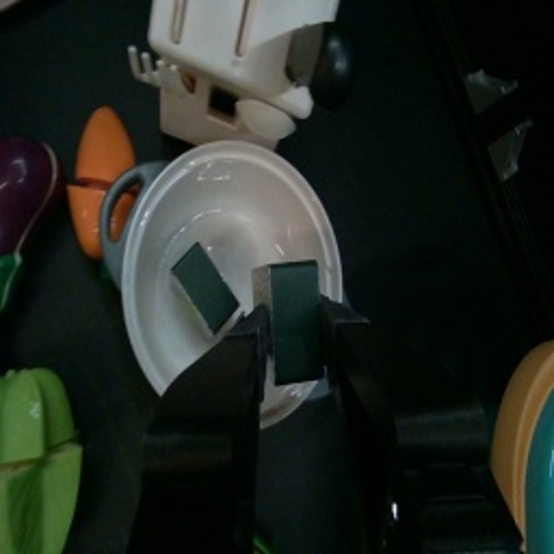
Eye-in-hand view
The actual distance between the point at (330, 412) and the point at (81, 518) is close to 0.180m.
The camera's distance to the point at (330, 412) comes out to 0.266m.
Seen from the camera, the point at (81, 518) lies at a depth of 0.221m.
